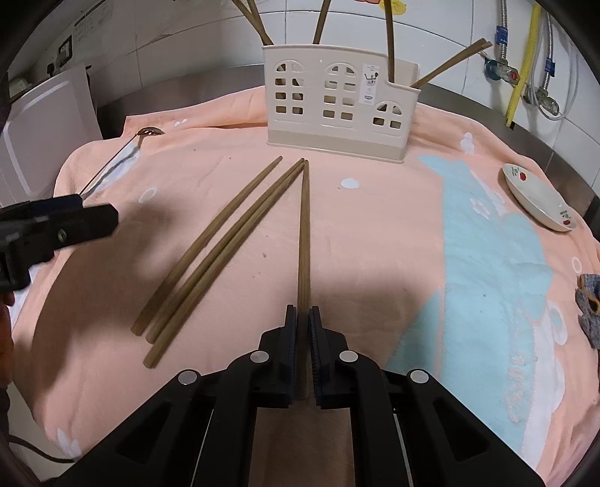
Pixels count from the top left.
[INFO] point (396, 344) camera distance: 12 cm
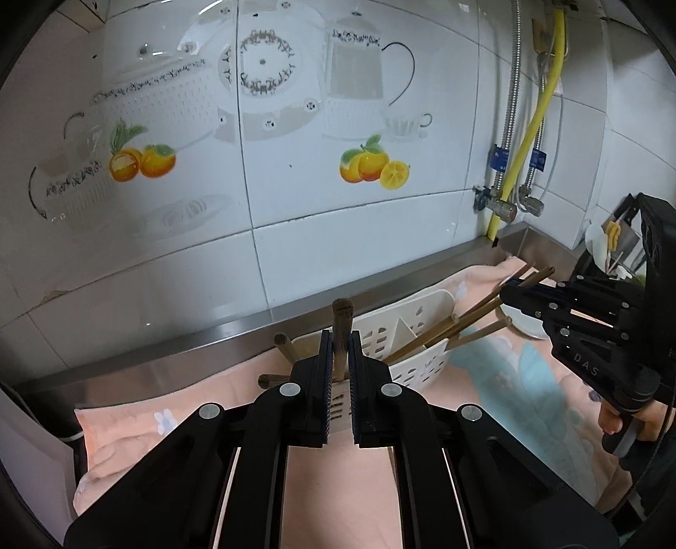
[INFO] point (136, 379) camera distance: 23 cm
